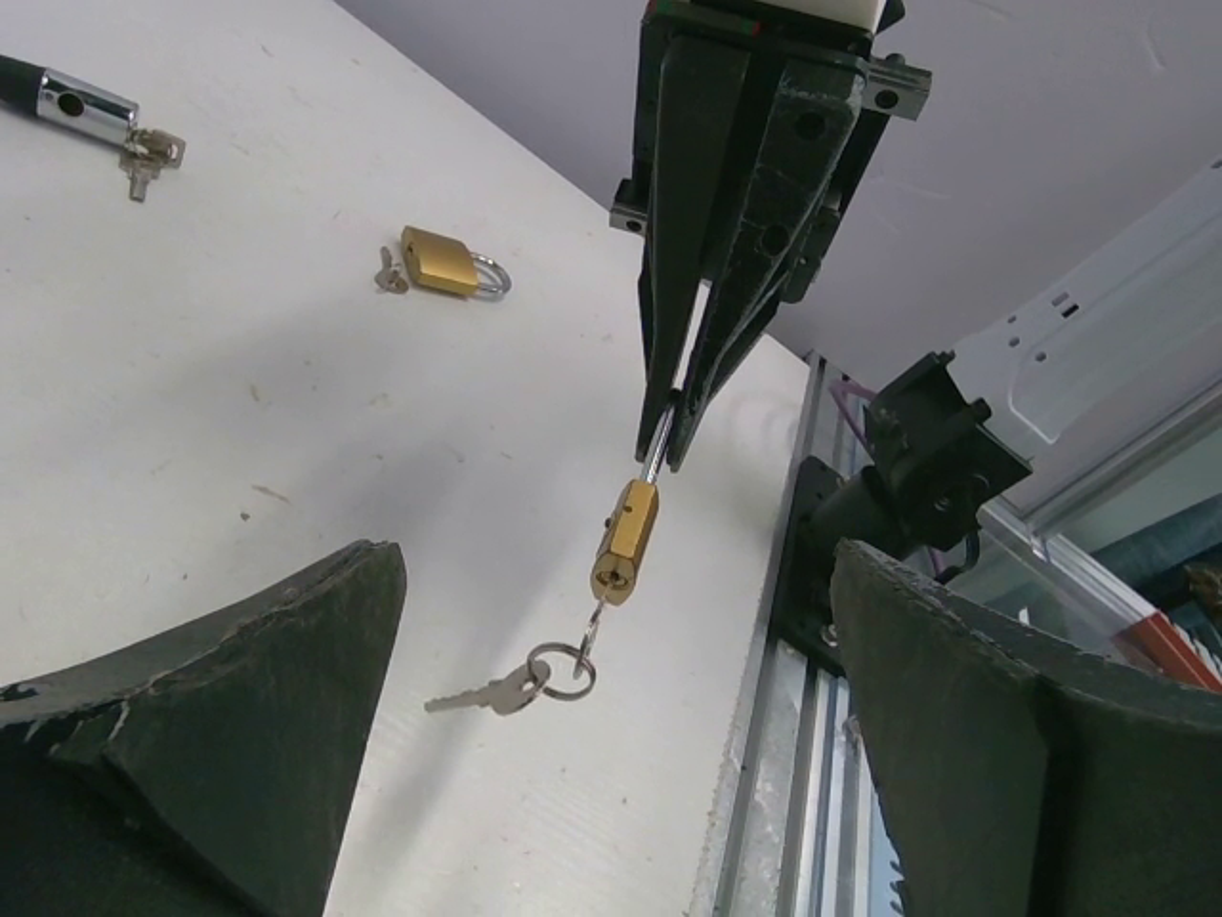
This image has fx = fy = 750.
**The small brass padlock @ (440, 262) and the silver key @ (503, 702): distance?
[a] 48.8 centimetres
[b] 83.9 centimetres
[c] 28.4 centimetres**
c

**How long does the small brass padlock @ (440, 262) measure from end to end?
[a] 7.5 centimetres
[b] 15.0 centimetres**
a

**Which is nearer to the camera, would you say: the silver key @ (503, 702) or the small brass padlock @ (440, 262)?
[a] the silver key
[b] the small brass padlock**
a

